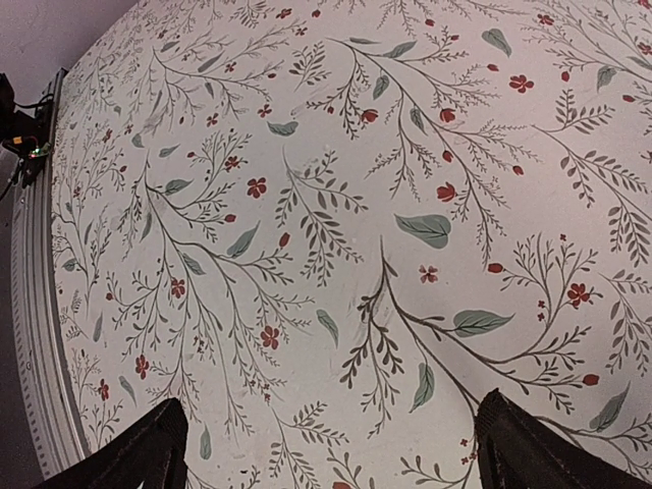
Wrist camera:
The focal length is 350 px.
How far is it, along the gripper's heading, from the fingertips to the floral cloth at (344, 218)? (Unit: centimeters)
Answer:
around 14cm
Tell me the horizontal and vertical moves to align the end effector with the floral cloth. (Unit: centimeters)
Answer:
right by 1cm, up by 1cm
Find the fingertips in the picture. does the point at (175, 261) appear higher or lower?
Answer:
higher
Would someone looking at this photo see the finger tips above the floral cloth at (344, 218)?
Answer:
no
